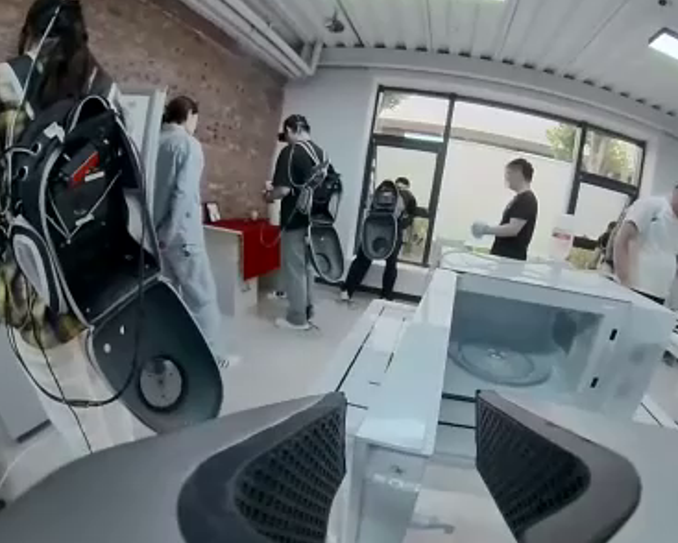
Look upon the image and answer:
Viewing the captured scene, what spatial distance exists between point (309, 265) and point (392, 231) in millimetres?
768

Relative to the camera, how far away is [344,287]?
3.125m

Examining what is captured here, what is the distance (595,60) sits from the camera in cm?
144.8

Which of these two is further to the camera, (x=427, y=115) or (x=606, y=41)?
(x=427, y=115)

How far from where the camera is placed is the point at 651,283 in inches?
36.63

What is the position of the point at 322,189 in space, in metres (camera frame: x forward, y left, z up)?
(2.165, 0.144, 0.641)

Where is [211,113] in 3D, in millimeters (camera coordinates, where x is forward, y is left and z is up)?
(2369, 1239, 1415)

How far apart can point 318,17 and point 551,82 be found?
255.4 cm

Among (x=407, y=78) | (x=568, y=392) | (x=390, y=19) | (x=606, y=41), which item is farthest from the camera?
(x=407, y=78)

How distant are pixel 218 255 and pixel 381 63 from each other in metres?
2.639

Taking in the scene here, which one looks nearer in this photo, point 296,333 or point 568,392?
point 568,392

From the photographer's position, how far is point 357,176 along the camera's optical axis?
320.9 cm

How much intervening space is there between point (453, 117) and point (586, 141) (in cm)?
170.3

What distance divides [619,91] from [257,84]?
4.044m

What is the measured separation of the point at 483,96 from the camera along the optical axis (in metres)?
2.609

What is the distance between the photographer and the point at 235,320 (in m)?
2.458

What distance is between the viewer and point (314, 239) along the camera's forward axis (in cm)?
218.1

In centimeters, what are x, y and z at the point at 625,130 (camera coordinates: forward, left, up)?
(191.6, -325.8, 170.3)

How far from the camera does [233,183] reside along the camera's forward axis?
290.8 cm

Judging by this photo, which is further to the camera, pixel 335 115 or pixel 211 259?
pixel 335 115

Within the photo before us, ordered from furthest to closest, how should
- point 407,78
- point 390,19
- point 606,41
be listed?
1. point 407,78
2. point 390,19
3. point 606,41

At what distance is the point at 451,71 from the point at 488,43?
51.4cm

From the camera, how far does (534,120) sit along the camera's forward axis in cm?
248.1
